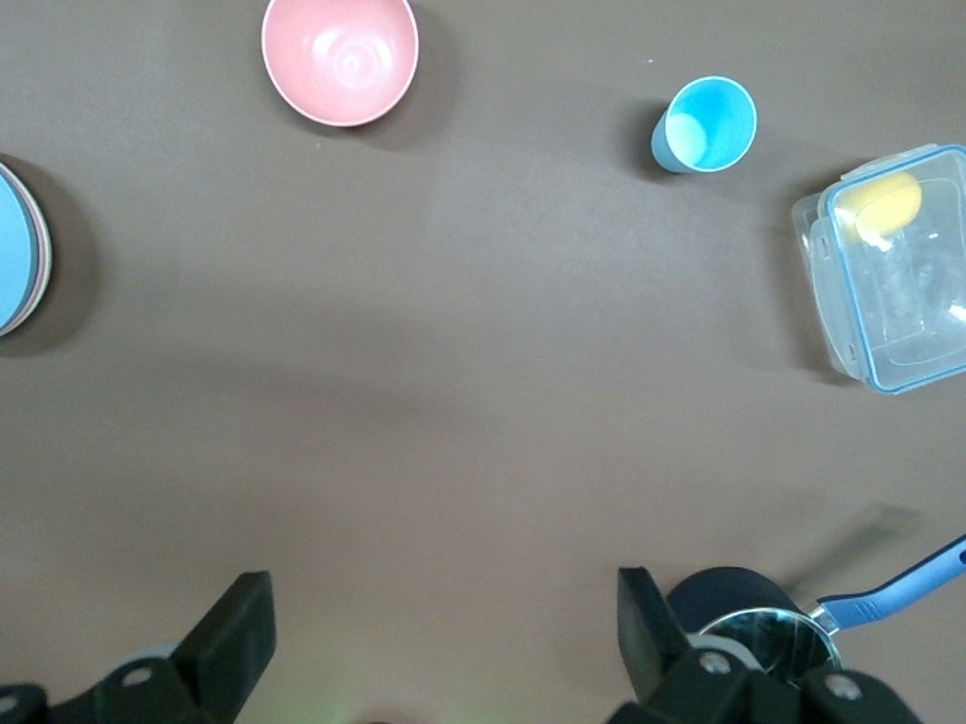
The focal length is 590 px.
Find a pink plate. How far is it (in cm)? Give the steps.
Position in the image: (340, 56)
Opposite edges: (266, 63), (415, 63)
Size in the image = 415 - 266 = 149 px
Real size: about 13.0 cm
Distance from the camera = focal length * real size / size in the image = 590 * 13.0 / 149 = 51.5 cm
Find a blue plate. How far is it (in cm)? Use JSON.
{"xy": [18, 234], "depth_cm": 54.3}
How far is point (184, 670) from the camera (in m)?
0.112
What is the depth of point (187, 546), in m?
0.638
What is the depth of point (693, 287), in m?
0.588
